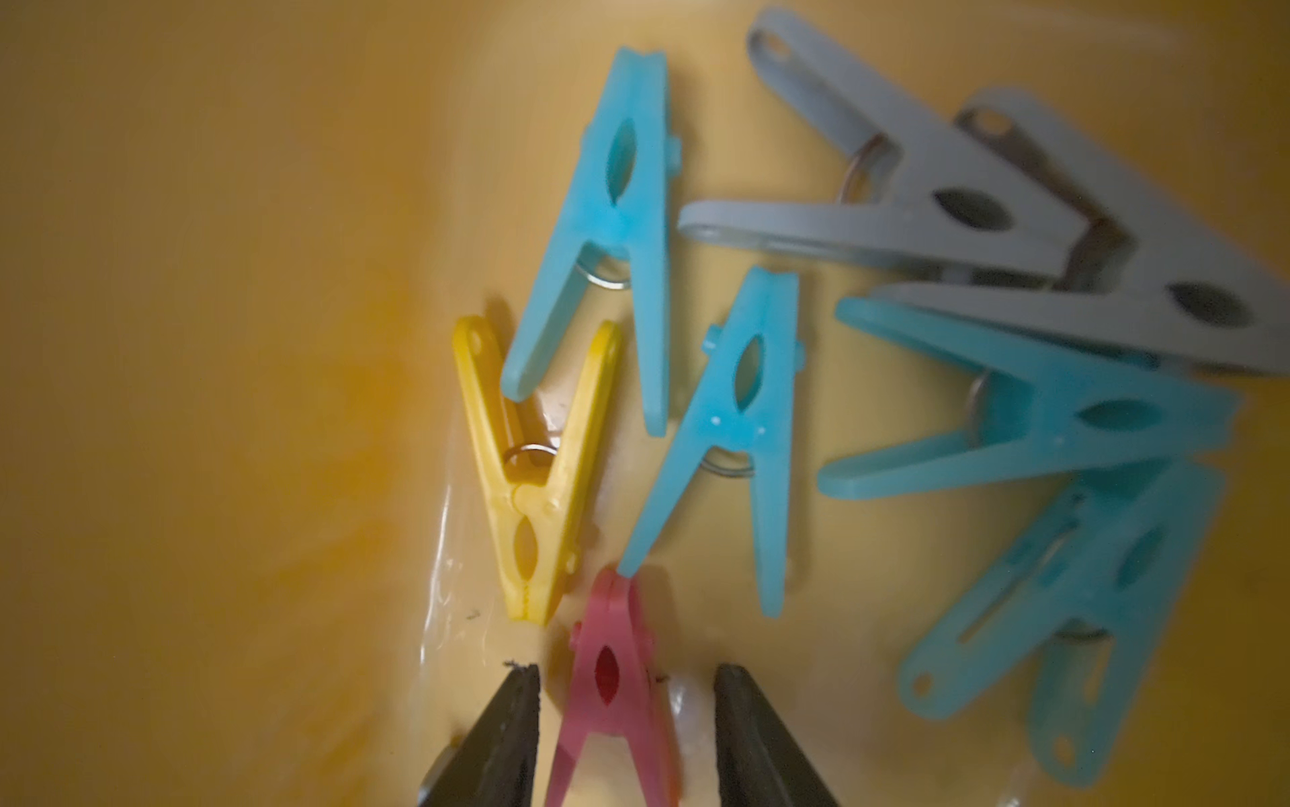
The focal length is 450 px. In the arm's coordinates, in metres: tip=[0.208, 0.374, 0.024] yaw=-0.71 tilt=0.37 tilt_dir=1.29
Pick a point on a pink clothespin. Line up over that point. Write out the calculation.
Pink clothespin: at (609, 704)
Going straight down, the gripper lands at: (628, 684)
Error right in the picture: about -0.004 m
Error up in the picture: about 0.000 m
Picture right, in the arm's axes = (cos(yaw), sin(yaw)) = (cos(-0.71), sin(-0.71)) = (0.758, -0.652)
Picture up, in the arm's axes = (-sin(yaw), cos(yaw)) = (0.652, 0.758)
Move = error right * picture right + error up * picture up = -0.004 * (0.758, -0.652) + 0.000 * (0.652, 0.758) = (-0.003, 0.003) m
Goal = tip + move = (0.208, 0.374) + (-0.003, 0.003) = (0.205, 0.377) m
Distance to move = sqrt((-0.003)^2 + 0.003^2) = 0.004 m
Lined up already (within 0.02 m)? 0.004 < 0.02, so yes
